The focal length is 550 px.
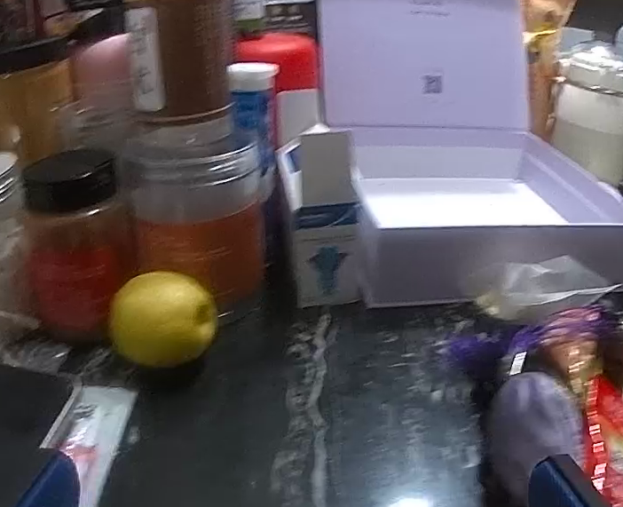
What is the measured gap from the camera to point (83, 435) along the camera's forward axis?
25.2 cm

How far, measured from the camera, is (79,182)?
280 mm

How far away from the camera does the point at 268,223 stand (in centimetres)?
39.3

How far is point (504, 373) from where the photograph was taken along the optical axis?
0.811ft

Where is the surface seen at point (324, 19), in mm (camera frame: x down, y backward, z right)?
(-231, -504, 14)

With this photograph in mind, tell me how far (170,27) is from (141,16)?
1.9cm

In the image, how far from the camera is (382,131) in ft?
1.74

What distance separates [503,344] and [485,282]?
72 mm

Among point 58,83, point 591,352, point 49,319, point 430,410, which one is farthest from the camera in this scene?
point 58,83

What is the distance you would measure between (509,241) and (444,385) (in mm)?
114

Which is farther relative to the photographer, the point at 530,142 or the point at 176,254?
the point at 530,142

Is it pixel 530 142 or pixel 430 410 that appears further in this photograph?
pixel 530 142

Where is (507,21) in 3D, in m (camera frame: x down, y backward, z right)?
(-0.252, -0.524, 0.210)

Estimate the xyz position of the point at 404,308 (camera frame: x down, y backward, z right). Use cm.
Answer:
(3.6, -35.8, 6.2)

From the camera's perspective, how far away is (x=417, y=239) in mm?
339

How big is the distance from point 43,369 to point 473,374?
252 mm

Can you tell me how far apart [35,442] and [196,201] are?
15.5 centimetres

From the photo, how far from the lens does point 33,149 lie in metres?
0.34

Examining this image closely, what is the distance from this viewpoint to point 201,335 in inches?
11.41

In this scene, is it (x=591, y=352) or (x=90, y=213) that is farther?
(x=90, y=213)

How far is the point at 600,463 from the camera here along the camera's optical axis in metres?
0.20

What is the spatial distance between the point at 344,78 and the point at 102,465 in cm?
41.3

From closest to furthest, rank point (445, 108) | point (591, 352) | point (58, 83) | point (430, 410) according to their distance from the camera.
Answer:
point (591, 352) < point (430, 410) < point (58, 83) < point (445, 108)
